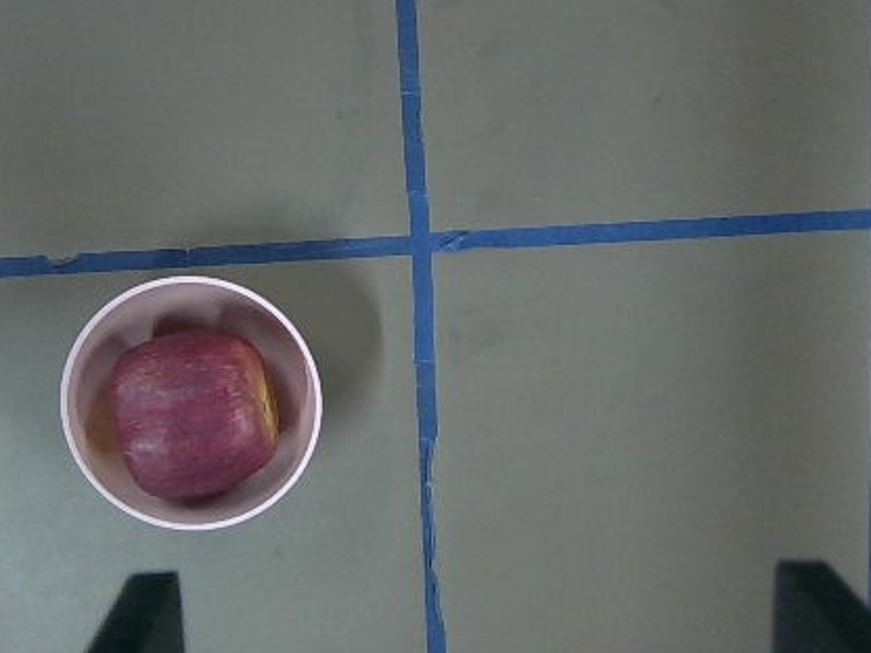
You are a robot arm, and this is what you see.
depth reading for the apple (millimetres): 441
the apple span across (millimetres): 70
